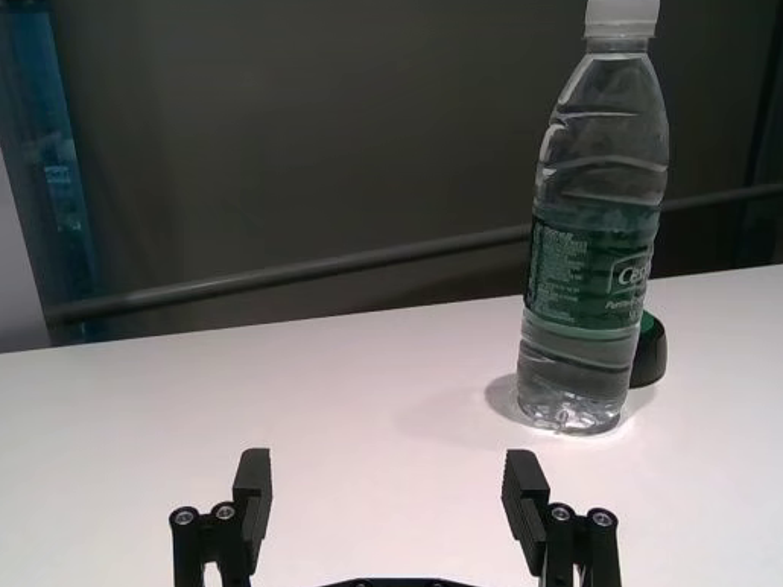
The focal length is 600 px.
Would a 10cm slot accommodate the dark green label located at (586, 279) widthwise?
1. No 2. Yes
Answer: 2
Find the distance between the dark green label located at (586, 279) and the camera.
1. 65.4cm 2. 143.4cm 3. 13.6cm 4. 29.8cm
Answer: 4
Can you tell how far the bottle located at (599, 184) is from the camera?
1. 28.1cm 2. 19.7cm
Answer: 1
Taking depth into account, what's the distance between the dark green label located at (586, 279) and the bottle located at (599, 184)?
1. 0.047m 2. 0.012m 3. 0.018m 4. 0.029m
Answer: 1
